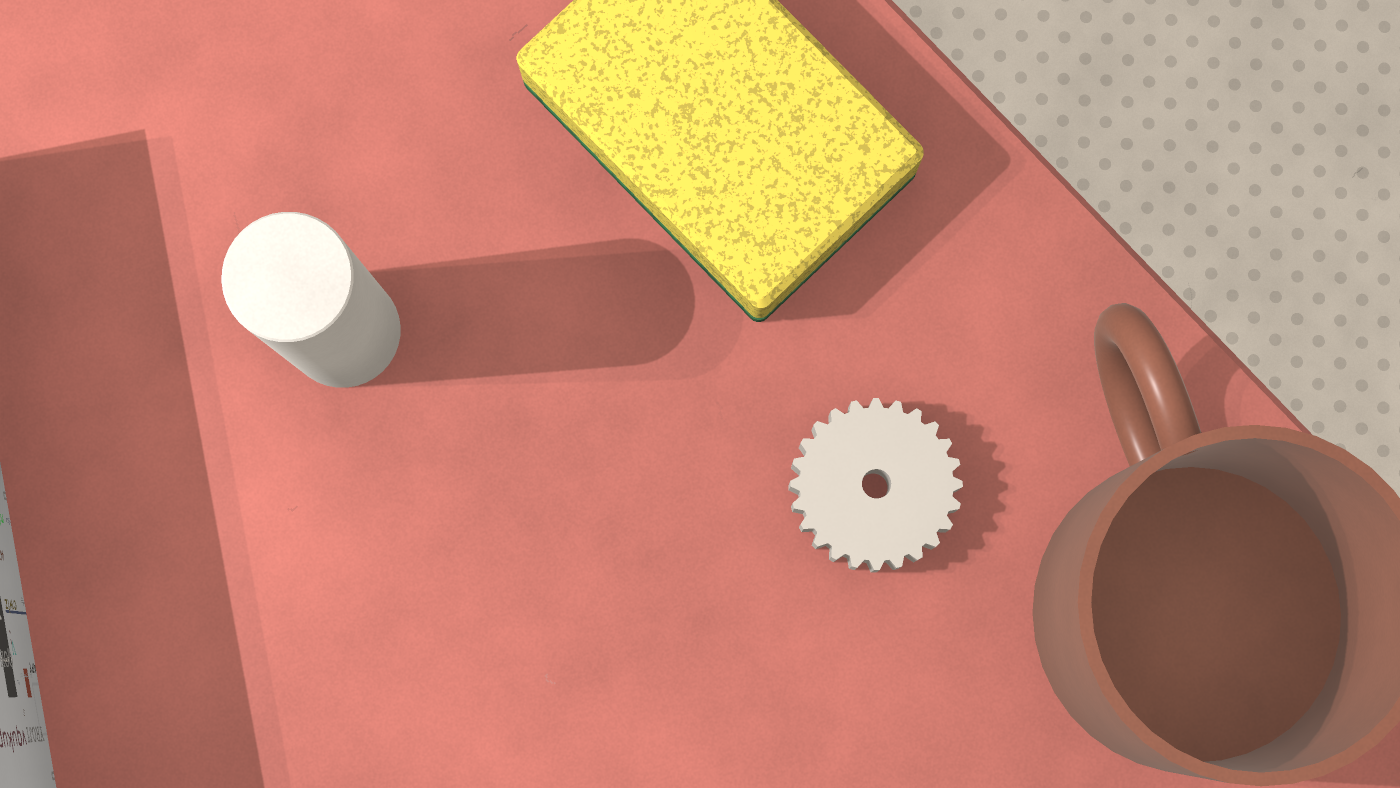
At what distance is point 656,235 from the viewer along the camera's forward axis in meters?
0.64

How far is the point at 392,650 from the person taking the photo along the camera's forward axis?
0.63 metres

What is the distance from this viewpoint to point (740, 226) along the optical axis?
24.21 inches

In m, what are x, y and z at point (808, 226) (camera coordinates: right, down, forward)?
(0.027, -0.041, 0.615)

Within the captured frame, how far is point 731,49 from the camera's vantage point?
0.62 m

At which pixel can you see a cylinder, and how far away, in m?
(310, 299), 0.553 m

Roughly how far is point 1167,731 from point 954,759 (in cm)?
5.4

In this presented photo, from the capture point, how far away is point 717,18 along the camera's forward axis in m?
0.62

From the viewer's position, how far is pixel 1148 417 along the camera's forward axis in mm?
613

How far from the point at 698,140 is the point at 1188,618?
172 mm

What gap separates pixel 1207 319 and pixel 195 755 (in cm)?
78.5

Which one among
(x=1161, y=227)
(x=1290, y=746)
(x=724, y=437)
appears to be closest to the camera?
(x=1290, y=746)

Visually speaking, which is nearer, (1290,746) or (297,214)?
(297,214)

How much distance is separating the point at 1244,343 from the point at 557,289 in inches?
28.63

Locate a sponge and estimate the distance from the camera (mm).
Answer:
(724, 132), 618 mm

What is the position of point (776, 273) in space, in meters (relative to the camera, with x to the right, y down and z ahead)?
(0.019, -0.030, 0.613)

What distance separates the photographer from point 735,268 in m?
0.61

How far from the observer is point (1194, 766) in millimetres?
549

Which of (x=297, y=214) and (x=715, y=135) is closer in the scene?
(x=297, y=214)
